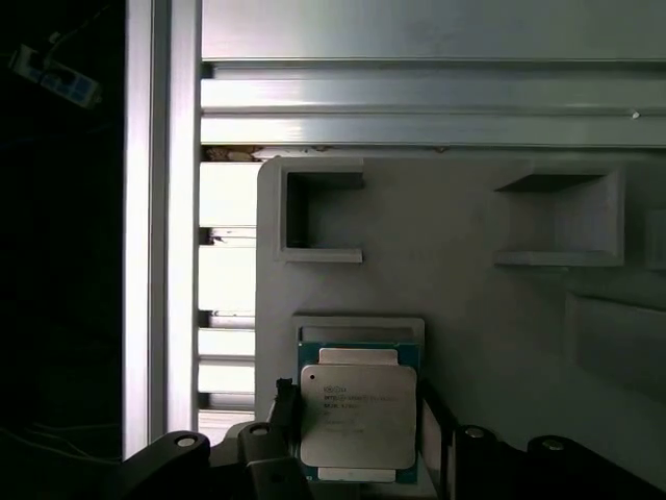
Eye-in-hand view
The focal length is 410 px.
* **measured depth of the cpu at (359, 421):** 6 in
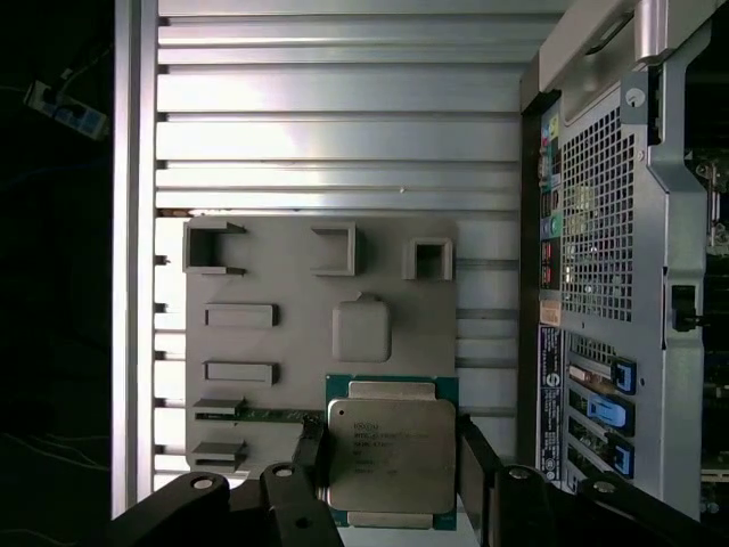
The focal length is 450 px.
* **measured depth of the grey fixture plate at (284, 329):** 14 in
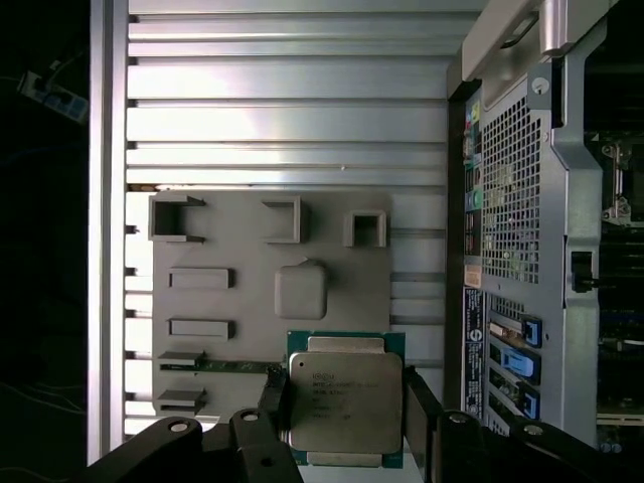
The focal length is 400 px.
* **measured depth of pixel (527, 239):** 9 in
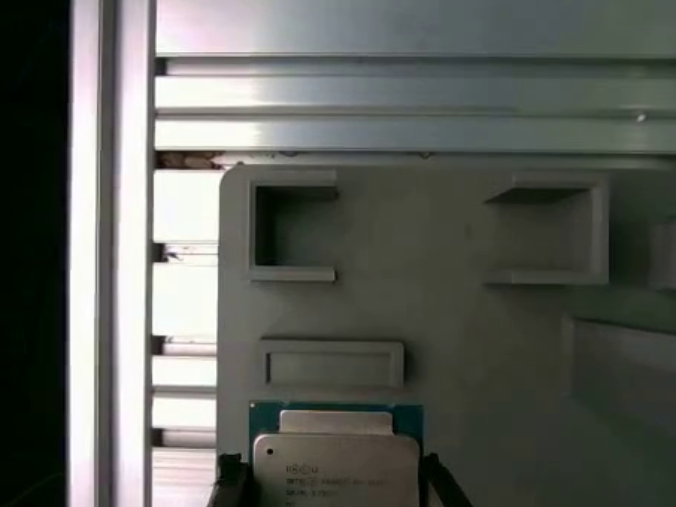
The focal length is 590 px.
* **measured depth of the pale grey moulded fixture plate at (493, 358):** 10 in
